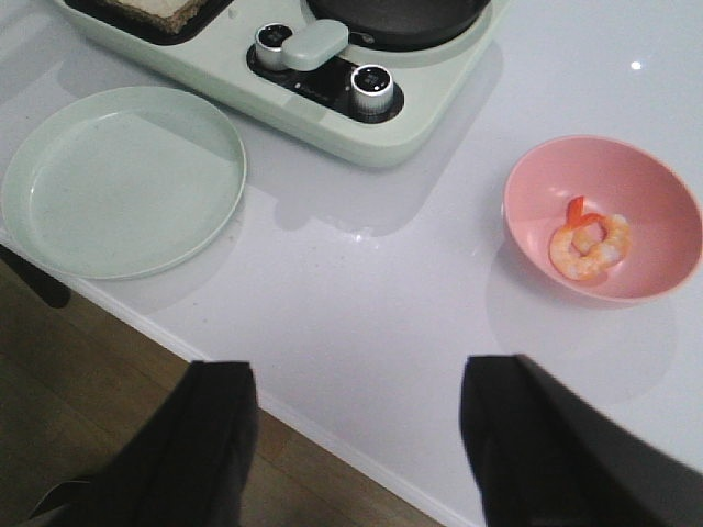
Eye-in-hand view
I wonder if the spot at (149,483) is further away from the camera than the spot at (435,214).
no
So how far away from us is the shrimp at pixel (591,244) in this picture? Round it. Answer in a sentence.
The camera is separated from the shrimp at pixel (591,244) by 41 cm.
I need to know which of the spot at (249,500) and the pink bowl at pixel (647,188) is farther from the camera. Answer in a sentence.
Of the spot at (249,500) and the pink bowl at pixel (647,188), the camera is farther from the spot at (249,500).
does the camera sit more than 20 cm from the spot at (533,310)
yes
